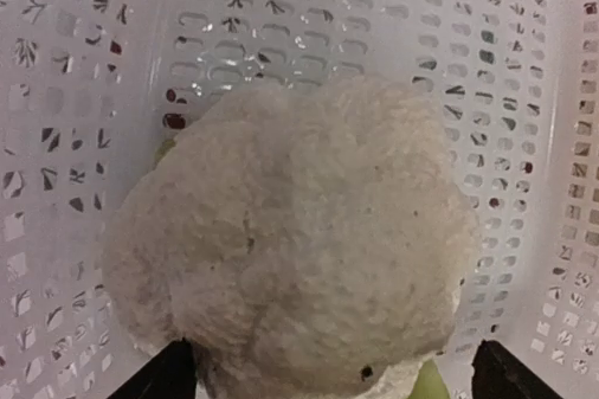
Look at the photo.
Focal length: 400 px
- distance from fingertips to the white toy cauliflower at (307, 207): 41 mm
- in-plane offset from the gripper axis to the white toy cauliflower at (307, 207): left: 7 mm / up: 32 mm
